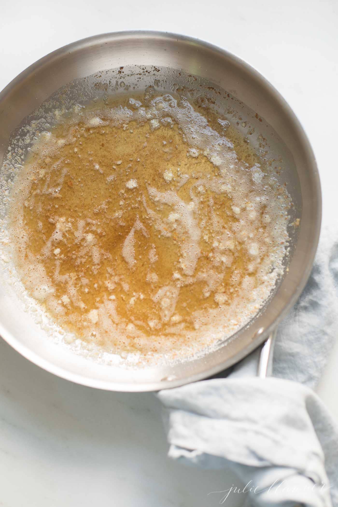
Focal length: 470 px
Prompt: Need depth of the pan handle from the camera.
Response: 377 millimeters.

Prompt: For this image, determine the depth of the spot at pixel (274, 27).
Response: 436 millimeters.

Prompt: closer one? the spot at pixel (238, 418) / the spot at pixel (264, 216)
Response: The spot at pixel (238, 418).

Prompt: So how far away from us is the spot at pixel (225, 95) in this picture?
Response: 439 millimeters.

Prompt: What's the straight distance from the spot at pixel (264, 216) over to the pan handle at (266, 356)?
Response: 129 millimeters.

